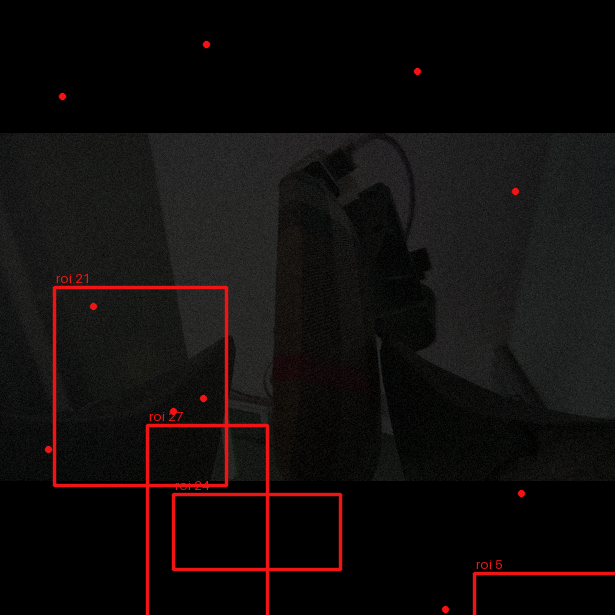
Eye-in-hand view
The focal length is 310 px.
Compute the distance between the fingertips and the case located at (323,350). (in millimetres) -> 46 mm.
